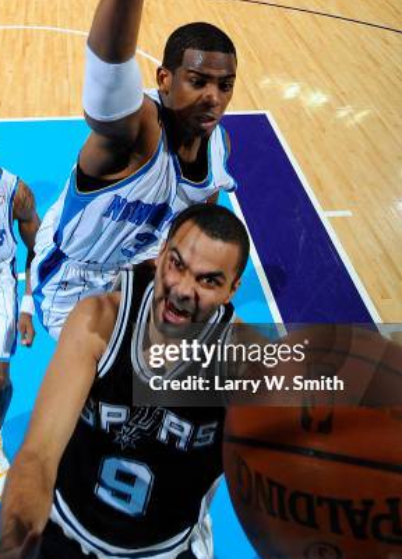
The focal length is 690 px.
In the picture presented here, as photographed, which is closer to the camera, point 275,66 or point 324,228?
point 324,228

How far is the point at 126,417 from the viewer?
1987 mm

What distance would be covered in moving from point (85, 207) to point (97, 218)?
0.25 ft

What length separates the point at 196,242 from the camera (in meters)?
1.92

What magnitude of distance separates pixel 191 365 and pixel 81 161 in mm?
727

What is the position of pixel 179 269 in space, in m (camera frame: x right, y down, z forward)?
(-0.06, -0.03, 1.91)

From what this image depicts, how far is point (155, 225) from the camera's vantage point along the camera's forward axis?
261 cm

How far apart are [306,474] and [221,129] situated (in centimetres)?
156

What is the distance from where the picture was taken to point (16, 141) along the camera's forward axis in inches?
216

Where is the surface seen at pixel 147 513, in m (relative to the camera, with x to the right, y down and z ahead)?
(-0.16, 0.71, 2.15)

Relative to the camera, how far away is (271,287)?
449cm

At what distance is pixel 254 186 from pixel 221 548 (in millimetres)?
2909

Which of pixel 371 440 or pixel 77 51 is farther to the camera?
pixel 77 51

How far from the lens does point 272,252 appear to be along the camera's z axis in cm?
475

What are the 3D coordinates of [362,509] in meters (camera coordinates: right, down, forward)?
(0.39, 0.55, 1.74)

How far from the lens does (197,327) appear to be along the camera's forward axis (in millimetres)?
1996

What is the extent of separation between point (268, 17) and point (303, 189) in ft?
11.8

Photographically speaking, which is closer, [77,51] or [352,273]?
[352,273]

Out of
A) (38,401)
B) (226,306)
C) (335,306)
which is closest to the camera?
(38,401)

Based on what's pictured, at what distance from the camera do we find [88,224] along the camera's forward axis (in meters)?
2.53

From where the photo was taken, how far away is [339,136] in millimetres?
6067

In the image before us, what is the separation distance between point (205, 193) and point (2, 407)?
4.63ft

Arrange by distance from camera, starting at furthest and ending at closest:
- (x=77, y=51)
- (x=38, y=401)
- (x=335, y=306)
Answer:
(x=77, y=51) > (x=335, y=306) > (x=38, y=401)
